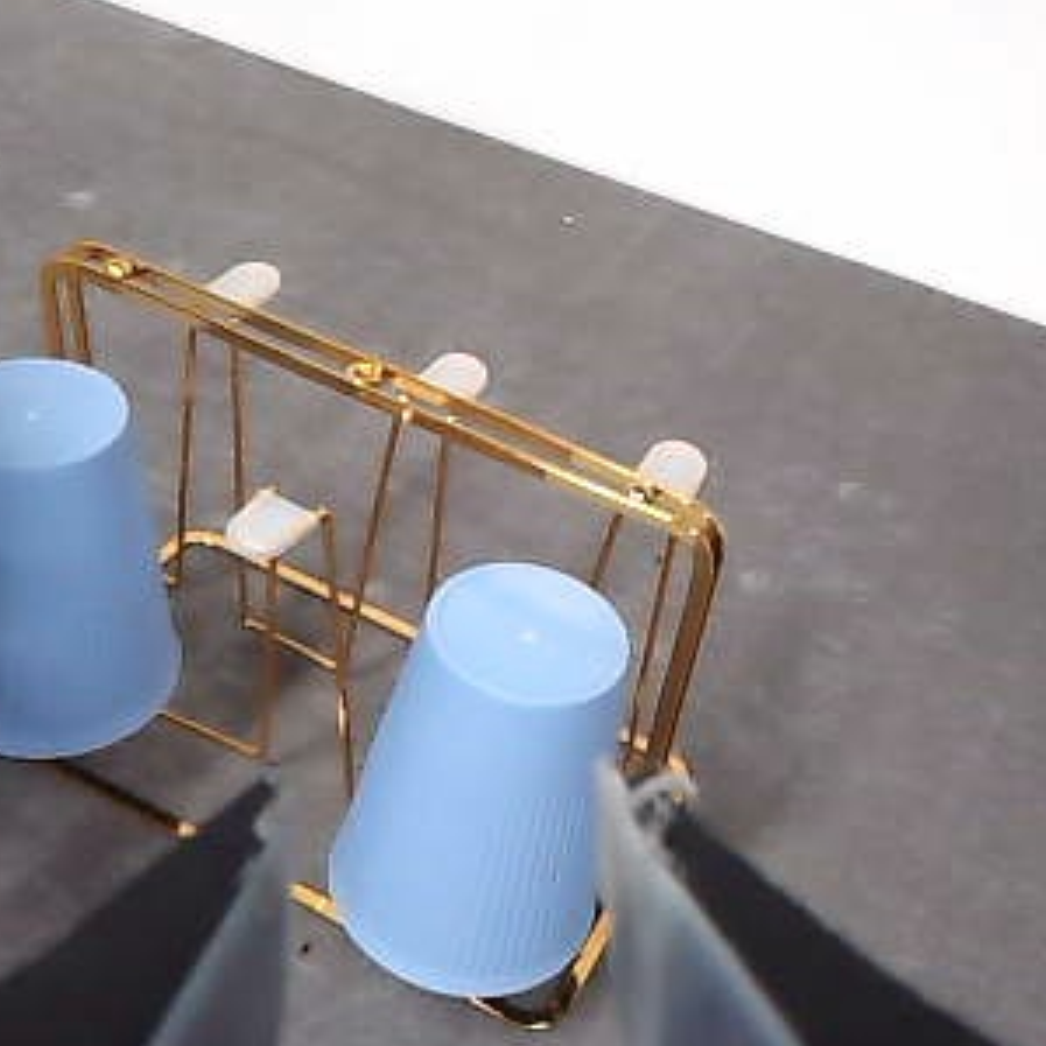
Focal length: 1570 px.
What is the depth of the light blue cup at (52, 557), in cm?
48.8
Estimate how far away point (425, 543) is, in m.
0.643
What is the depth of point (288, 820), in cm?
53.7
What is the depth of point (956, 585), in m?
0.660
